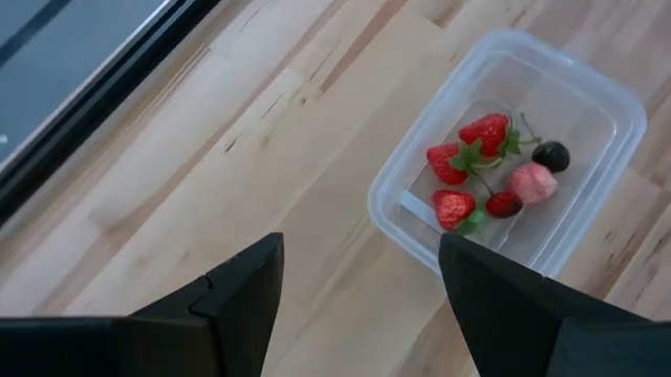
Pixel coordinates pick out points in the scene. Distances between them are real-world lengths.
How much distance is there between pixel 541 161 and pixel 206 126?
0.273m

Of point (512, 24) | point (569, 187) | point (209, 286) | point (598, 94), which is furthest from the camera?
point (512, 24)

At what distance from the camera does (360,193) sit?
0.275m

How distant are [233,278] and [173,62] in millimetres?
300

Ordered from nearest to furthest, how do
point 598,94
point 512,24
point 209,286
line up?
point 209,286 < point 598,94 < point 512,24

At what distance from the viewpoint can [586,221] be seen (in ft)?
0.687

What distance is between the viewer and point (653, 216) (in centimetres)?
26.0

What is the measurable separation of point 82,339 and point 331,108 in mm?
272

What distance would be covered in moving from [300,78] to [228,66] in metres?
0.067

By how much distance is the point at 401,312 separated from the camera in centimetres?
25.5

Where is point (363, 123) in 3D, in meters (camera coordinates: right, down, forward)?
(0.021, -0.058, 0.287)

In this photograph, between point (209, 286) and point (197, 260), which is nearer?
point (209, 286)

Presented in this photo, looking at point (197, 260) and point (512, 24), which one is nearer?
point (197, 260)

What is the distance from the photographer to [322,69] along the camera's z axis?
11.77 inches

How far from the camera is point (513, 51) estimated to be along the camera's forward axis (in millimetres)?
247

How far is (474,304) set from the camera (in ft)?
0.280

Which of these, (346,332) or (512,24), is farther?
(512,24)

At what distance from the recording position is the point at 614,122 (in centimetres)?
23.6

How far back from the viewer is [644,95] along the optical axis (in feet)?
0.916

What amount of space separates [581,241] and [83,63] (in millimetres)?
1636

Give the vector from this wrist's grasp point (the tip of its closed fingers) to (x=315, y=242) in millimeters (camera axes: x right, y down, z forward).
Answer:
(-28, 21, 160)

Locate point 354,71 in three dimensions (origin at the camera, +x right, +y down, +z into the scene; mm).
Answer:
(15, -105, 297)

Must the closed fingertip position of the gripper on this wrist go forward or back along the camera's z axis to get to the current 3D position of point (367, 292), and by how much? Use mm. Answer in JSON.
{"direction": "forward", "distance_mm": 150}

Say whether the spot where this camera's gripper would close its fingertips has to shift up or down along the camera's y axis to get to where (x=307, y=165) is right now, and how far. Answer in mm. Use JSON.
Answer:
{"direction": "up", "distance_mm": 40}

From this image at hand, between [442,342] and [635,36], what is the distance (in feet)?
1.008

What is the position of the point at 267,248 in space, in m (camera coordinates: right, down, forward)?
(-0.019, 0.015, 0.091)

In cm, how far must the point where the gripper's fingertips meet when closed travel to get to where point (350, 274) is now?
16.0
